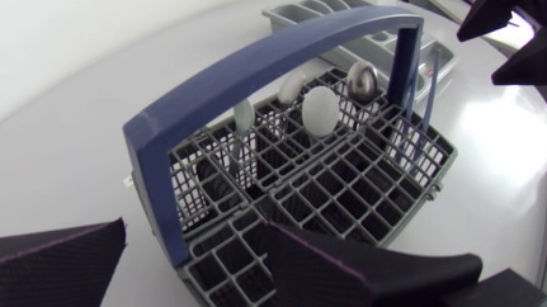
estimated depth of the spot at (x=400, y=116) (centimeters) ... 23
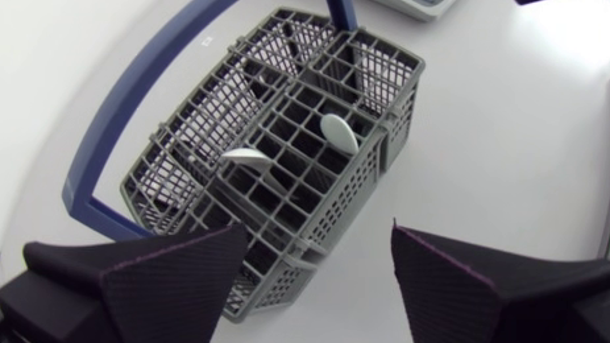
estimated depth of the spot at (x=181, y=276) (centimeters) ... 7
